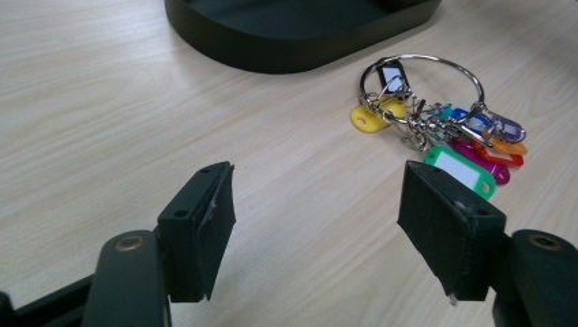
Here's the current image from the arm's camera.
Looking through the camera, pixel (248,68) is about 20.5 centimetres away.
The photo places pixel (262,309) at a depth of 12.9 centimetres.
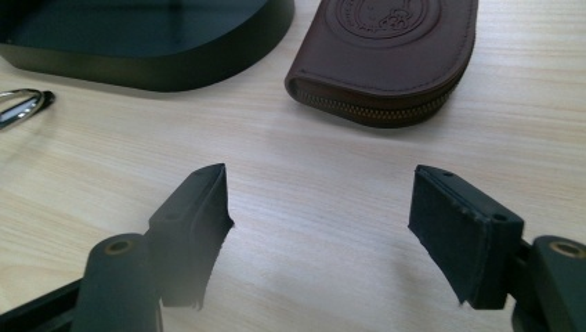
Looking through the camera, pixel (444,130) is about 14.8 centimetres away.
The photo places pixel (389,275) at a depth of 11.8 centimetres.
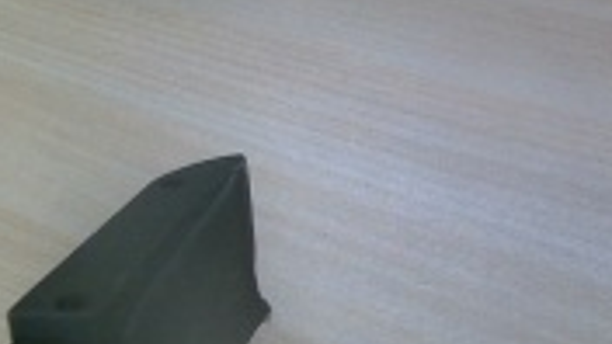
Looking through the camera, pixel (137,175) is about 17.6 centimetres away.
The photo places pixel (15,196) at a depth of 18.8 centimetres.
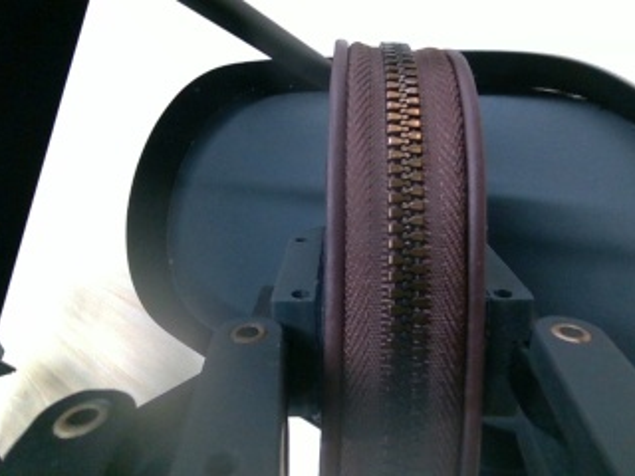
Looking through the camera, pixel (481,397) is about 7.2 centimetres away.
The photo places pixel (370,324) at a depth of 7.1 centimetres.
